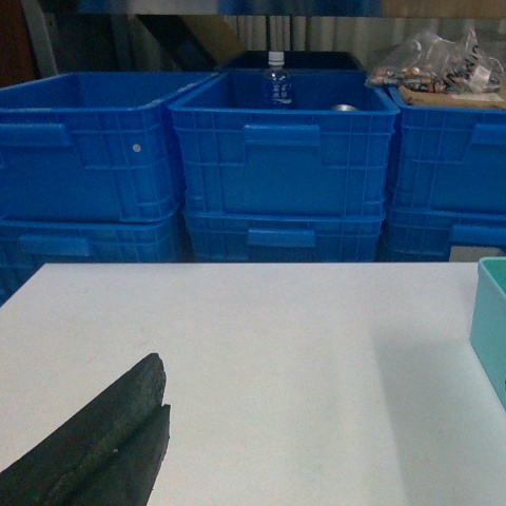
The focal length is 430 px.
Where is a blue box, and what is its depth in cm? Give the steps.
Position in the image: (303, 160)
Opposite edges: (181, 141), (388, 145)
Size in the image = sqrt((388 - 181)^2 + (145 - 141)^2) = 207 px
True size ≈ 28.6 cm
Depth = focal length * true size / size in the image = 430 * 28.6 / 207 = 59.4 cm
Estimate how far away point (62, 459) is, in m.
0.07
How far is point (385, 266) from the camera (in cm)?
61.4
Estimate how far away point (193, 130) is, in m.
0.58
